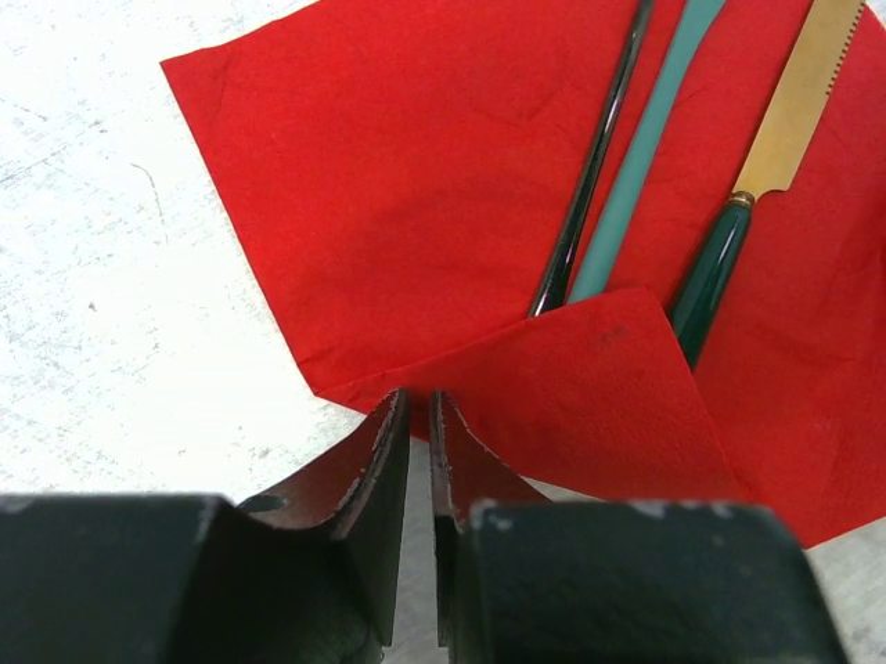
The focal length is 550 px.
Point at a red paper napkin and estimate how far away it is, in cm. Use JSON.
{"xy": [392, 145], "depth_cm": 15.7}
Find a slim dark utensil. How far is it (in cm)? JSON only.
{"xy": [551, 289], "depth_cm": 15.3}
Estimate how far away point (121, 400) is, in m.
0.154
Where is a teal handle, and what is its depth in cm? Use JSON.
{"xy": [638, 152], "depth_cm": 15.5}
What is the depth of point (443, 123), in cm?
15.8
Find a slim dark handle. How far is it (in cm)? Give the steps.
Location: (694, 311)
Endpoints: (681, 344), (736, 203)
Size in pixels = sqrt((736 - 681)**2 + (344 - 203)**2) = 151 px
Physical size ~ 4.4 cm
Distance from the camera = focal length * physical size / size in pixels = 550 * 4.4 / 151 = 16.0 cm
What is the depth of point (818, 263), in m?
0.157
